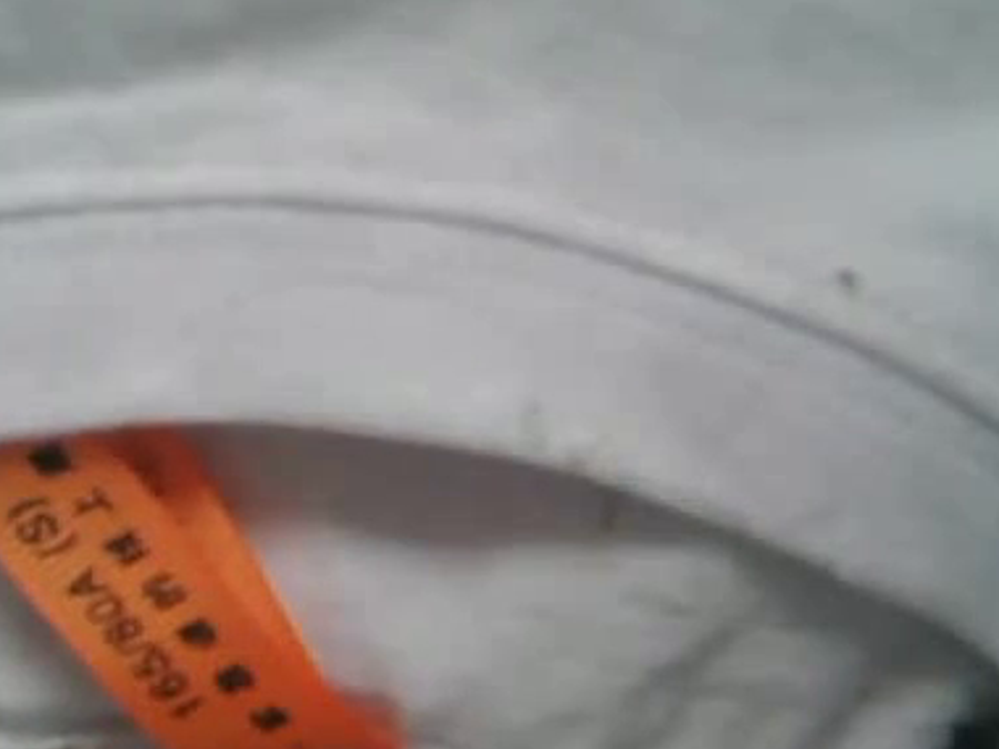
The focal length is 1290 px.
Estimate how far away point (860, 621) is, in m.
0.11
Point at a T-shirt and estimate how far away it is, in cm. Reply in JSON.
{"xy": [705, 340], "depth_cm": 10.3}
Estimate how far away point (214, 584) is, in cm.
10.7
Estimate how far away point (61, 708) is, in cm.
12.1
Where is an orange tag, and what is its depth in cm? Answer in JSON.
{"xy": [109, 526], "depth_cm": 10.6}
